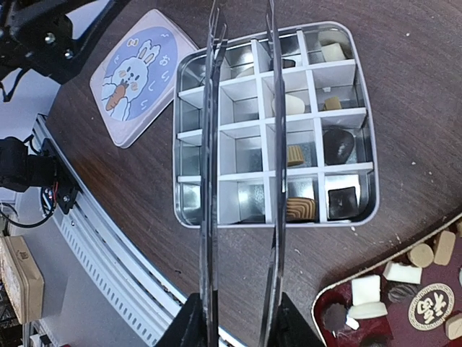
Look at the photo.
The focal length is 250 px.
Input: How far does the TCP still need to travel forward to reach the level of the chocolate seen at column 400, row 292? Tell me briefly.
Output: 54 millimeters ahead.
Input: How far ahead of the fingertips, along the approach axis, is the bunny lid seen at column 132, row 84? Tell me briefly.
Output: The bunny lid seen at column 132, row 84: 298 millimeters.
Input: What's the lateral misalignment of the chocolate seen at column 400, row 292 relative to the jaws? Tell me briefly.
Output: Approximately 156 millimeters right.
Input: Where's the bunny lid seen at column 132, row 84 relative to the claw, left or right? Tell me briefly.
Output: Left!
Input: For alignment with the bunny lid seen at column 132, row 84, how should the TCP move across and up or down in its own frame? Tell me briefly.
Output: It's 159 millimeters left and 73 millimeters up.
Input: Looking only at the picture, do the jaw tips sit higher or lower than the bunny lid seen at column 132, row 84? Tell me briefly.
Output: In the picture, the jaw tips appear lower than the bunny lid seen at column 132, row 84.
